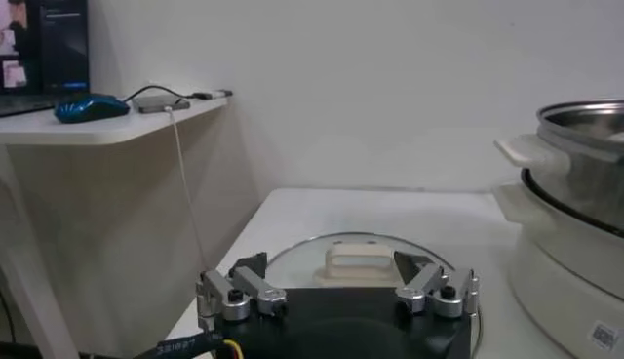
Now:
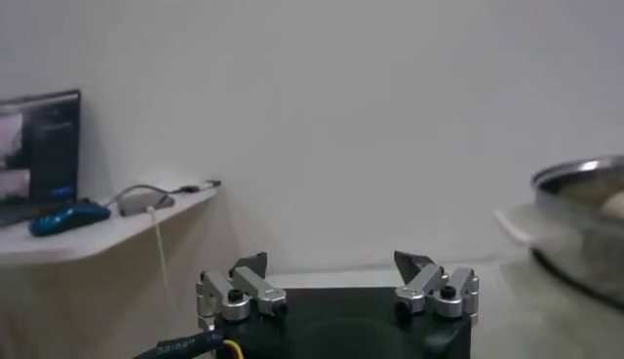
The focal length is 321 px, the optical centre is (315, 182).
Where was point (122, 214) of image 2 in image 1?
[140, 111]
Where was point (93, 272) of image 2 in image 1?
[106, 169]
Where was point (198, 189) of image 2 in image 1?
[210, 97]
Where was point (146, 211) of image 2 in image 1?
[164, 110]
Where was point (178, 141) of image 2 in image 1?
[192, 45]
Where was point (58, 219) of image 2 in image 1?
[81, 107]
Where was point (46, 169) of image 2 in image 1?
[56, 61]
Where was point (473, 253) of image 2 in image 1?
[468, 185]
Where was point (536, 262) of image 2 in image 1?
[526, 186]
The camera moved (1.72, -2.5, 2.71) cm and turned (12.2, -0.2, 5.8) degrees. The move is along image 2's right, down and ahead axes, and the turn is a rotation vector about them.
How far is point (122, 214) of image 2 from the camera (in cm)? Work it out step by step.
In image 1: (140, 111)
Lens distortion: small
With the camera's turn undone = (140, 111) rotated by (-12.2, 0.2, -5.8) degrees = (142, 198)
Shift in x = 142 - 122 = 20 px
Pixels from centre = 142 - 315 = -173 px
Depth = (focal length * move right - pixels from centre * move ahead) / shift = (321 * 1.72 - (-173) * 2.71) / 20 = (552.12 - (-468.83)) / 20 = 1020.95 / 20 = 51.0 cm
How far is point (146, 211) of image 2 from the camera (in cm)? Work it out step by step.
In image 1: (164, 110)
Lens distortion: small
With the camera's turn undone = (164, 110) rotated by (-12.2, 0.2, -5.8) degrees = (165, 195)
Shift in x = 165 - 146 = 19 px
Pixels from centre = 165 - 315 = -150 px
Depth = (focal length * move right - pixels from centre * move ahead) / shift = (321 * 1.72 - (-150) * 2.71) / 19 = (552.12 - (-406.5)) / 19 = 958.62 / 19 = 50.5 cm
